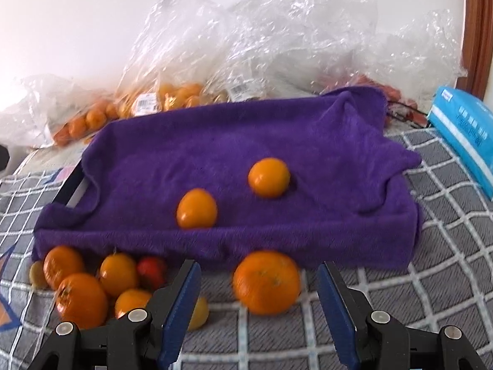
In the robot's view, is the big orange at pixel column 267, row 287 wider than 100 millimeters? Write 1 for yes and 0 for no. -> 0
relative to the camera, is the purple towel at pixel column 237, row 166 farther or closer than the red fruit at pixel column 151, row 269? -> farther
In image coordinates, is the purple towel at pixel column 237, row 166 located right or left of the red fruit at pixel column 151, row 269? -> right
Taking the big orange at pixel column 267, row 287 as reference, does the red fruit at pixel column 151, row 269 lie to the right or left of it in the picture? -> left
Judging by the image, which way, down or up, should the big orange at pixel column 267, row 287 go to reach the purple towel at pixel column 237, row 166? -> up
